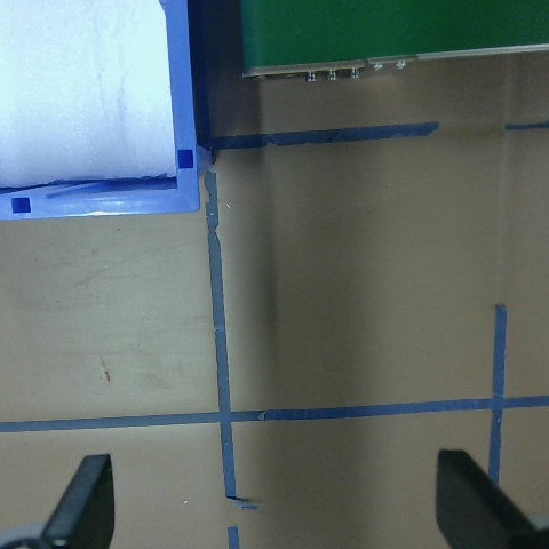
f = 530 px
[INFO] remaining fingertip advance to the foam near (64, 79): 24.9 centimetres
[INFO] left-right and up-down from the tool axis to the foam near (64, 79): Left by 13.6 centimetres; up by 17.5 centimetres
